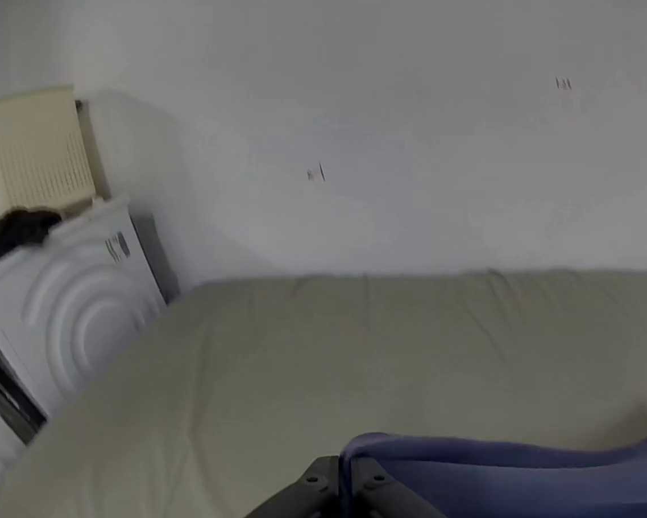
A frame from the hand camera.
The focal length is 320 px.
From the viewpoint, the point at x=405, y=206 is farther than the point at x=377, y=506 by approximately 30.2 inches.
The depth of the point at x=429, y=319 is 20.6 inches.
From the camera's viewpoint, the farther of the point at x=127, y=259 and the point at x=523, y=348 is the point at x=127, y=259.
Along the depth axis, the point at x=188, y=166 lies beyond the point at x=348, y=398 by 22.2 inches.
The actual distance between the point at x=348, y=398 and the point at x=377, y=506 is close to 13.7 inches.
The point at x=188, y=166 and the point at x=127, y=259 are 13.9 inches apart.
